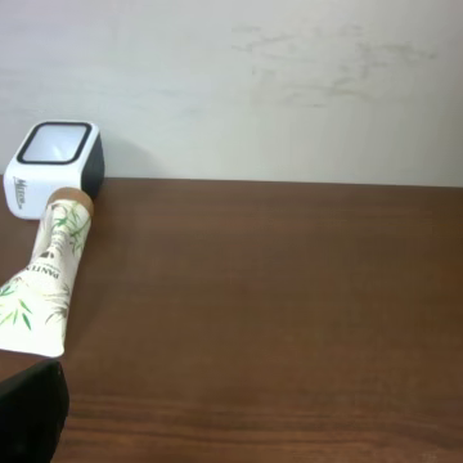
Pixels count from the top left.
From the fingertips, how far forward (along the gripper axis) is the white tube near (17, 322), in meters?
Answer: About 0.180 meters.
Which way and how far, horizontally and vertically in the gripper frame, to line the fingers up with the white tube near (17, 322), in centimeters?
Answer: Shift 19.0 centimeters left and 12.0 centimeters down.
